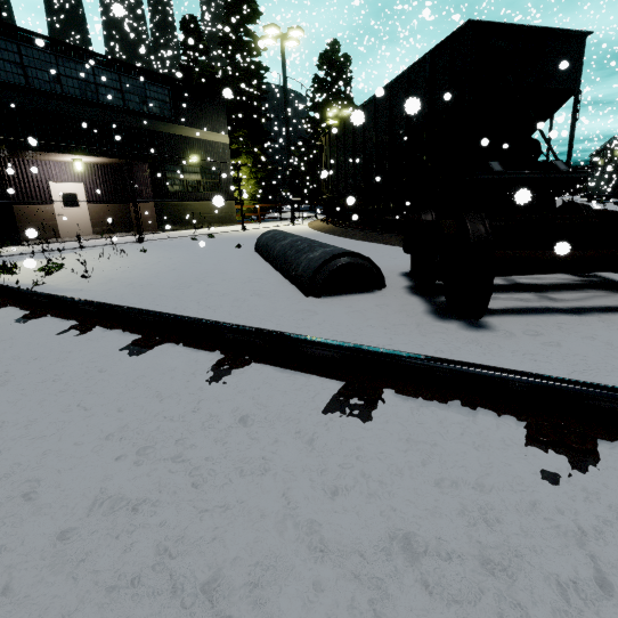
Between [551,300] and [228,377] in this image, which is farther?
[551,300]

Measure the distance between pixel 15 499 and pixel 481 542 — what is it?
1.51 m

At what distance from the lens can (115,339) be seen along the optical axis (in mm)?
2864

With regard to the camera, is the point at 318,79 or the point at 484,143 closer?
the point at 484,143

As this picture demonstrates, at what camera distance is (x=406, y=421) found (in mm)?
1602

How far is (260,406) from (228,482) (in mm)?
501

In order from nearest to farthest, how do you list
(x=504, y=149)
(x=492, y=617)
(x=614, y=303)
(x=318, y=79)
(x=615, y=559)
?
(x=492, y=617)
(x=615, y=559)
(x=614, y=303)
(x=504, y=149)
(x=318, y=79)

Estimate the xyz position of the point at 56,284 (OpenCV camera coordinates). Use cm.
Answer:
(-398, -40, 603)

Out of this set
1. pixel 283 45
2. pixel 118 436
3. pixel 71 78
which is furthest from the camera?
pixel 283 45

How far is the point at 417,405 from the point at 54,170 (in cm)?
2059

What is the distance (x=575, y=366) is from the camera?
214 centimetres

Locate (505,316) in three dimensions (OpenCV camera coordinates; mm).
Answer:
(1815, 66, 3257)

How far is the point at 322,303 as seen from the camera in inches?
159

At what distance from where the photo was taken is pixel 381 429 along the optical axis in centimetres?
154

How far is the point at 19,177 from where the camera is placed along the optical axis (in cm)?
1604

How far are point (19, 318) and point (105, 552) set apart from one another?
10.8ft

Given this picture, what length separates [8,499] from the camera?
1.33 m

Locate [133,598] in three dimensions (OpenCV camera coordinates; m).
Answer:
(-0.44, 0.72, 0.96)

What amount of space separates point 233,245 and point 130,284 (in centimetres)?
560

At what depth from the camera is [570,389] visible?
142 centimetres

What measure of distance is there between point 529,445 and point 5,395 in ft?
8.58

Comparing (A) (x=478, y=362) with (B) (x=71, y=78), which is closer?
(A) (x=478, y=362)

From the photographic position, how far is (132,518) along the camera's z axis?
3.96 ft
